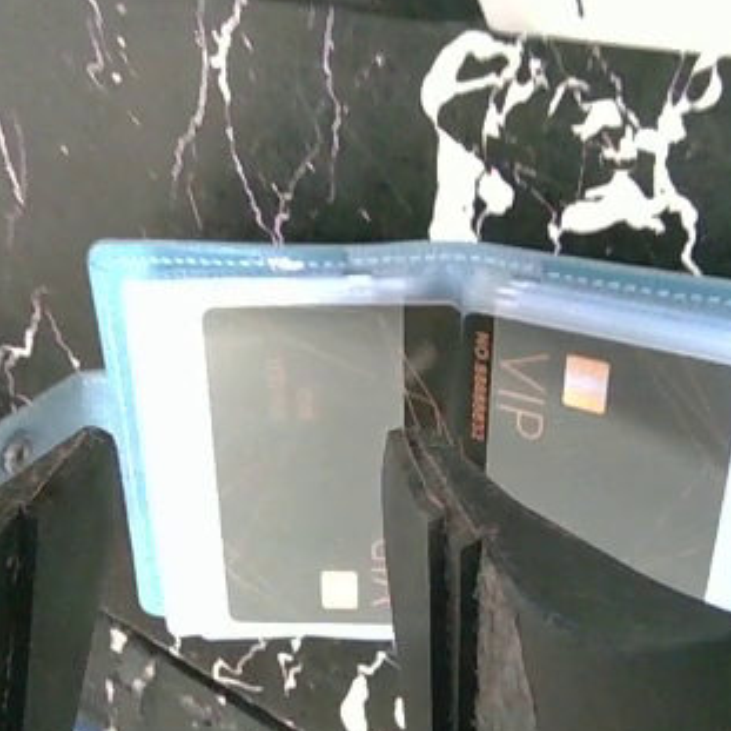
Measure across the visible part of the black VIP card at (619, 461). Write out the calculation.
True span: about 5.2 cm
Opposite edges: (459, 429), (724, 482)
Span in the image = sqrt((724 - 459)^2 + (482 - 429)^2) = 270 px
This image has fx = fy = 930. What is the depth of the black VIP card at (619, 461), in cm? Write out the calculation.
Distance = focal length * true span / span in the image = 930 * 5.2 / 270 = 17.9 cm
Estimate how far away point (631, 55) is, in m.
0.162
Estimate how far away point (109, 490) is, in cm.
14.1
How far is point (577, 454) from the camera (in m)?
0.184
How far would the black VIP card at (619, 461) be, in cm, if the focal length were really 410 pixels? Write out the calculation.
Distance = focal length * true span / span in the image = 410 * 5.2 / 270 = 7.9 cm
